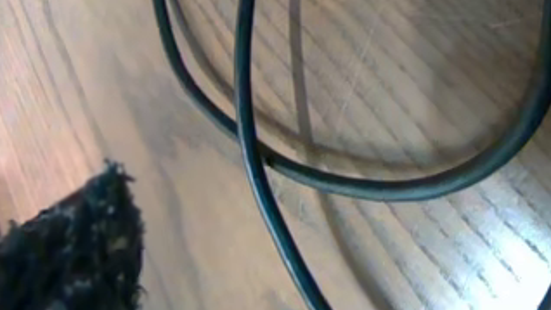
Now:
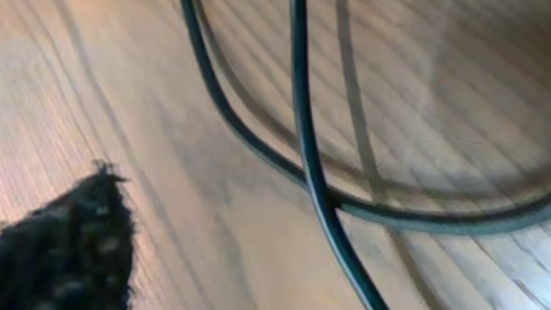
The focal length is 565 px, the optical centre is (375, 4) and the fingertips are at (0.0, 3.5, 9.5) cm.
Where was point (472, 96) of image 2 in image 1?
[400, 74]
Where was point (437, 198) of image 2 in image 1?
[359, 164]
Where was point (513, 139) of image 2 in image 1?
[430, 116]
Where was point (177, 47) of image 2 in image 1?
[138, 4]
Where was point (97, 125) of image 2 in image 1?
[55, 72]
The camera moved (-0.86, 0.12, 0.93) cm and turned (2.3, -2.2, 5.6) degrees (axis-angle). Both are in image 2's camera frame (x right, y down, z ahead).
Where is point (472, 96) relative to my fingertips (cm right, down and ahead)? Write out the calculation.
In image 1: (400, 74)
Lens distortion: small
With the camera's turn undone = (400, 74) rotated by (-2.3, 2.2, -5.6) degrees = (430, 93)
Parallax in x = 430 − 472 = -42 px
Pixels from centre = 430 − 375 = 55 px
Depth = (focal length × move right − pixels from centre × move ahead) / parallax = (565 × (-0.86) − 55 × 0.93) / (-42) = (-485.9 − 51.15) / (-42) = -537.05 / (-42) = 12.8 cm
Right of the camera = (x − centre x) × depth / focal length = (472 − 375) × 12.8 / 565 = 2.2 cm
Down from the camera = (y − centre y) × depth / focal length = (96 − 4) × 12.8 / 565 = 2.1 cm
From the fingertips = (right, down, depth) − fingertips = (2.2, 2.1, 12.8) − (0.0, 3.5, 9.5) = (2.2, -1.4, 3.3) cm
If I closed now, would that point be between the fingertips? no
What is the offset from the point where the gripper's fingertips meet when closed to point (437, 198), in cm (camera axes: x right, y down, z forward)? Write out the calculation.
In image 1: (359, 164)
Lens distortion: small
With the camera's turn undone = (359, 164) rotated by (-2.3, 2.2, -5.6) degrees = (398, 189)
Parallax in x = 398 − 437 = -39 px
Pixels from centre = 398 − 375 = 23 px
Depth = (focal length × move right − pixels from centre × move ahead) / parallax = (565 × (-0.86) − 23 × 0.93) / (-39) = (-485.9 − 21.39) / (-39) = -507.29 / (-39) = 13.0 cm
Right of the camera = (x − centre x) × depth / focal length = (437 − 375) × 13.0 / 565 = 1.4 cm
Down from the camera = (y − centre y) × depth / focal length = (198 − 4) × 13.0 / 565 = 4.5 cm
From the fingertips = (right, down, depth) − fingertips = (1.4, 4.5, 13.0) − (0.0, 3.5, 9.5) = (1.4, 1.0, 3.5) cm
If I closed now, would that point be between the fingertips? no
